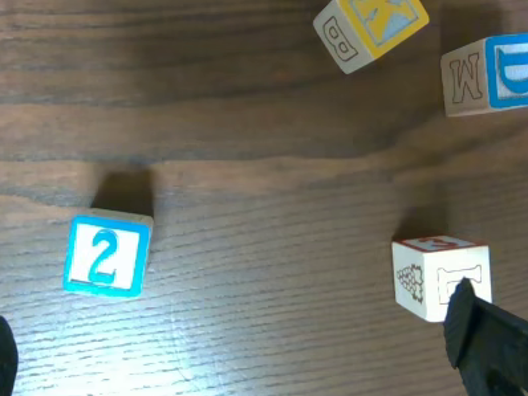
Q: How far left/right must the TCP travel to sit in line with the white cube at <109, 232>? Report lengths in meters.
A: Left 0.043 m.
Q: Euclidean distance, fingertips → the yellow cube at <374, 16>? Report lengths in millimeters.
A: 143 mm.
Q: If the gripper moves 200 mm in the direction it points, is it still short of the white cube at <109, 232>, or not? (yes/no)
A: No.
